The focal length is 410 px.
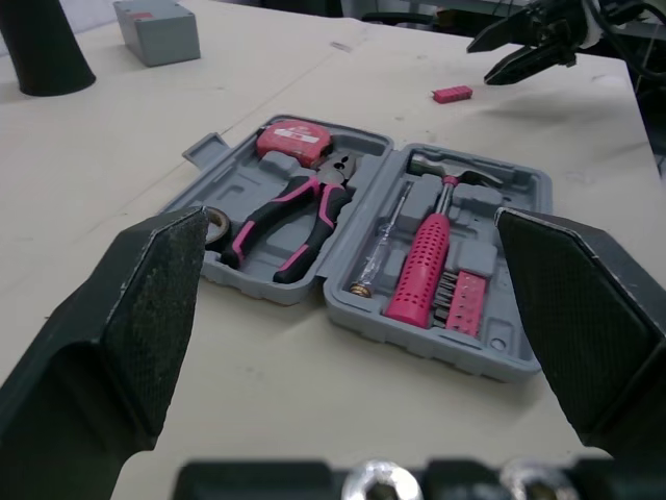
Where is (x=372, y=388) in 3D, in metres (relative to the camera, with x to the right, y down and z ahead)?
(0.019, 0.068, 0.200)

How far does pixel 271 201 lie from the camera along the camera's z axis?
28.0cm

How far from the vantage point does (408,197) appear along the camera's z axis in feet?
0.98

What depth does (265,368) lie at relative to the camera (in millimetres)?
206

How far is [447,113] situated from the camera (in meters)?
0.45

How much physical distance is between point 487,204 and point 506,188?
5.1 cm

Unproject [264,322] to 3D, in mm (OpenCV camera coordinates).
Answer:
(-39, 41, 231)

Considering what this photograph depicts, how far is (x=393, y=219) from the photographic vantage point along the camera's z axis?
285 mm

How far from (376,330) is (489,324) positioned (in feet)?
0.22

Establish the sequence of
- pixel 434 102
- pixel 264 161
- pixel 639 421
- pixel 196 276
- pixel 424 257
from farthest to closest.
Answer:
pixel 434 102, pixel 264 161, pixel 424 257, pixel 196 276, pixel 639 421

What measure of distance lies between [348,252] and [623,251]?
186 millimetres

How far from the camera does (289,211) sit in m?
0.29

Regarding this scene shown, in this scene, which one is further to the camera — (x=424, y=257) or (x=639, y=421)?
(x=424, y=257)

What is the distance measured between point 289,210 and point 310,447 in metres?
0.16

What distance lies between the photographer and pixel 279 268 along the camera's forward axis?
0.848ft

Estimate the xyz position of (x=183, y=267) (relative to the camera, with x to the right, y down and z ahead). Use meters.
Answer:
(-0.030, 0.004, 0.083)

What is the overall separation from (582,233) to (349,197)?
23.2 cm

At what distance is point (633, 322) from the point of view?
0.06m

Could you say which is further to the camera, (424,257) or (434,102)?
(434,102)

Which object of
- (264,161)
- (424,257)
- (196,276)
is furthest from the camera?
(264,161)

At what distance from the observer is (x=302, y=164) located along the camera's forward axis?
0.34 meters

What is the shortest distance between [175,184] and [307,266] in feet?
0.56

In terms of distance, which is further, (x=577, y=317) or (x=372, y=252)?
(x=372, y=252)
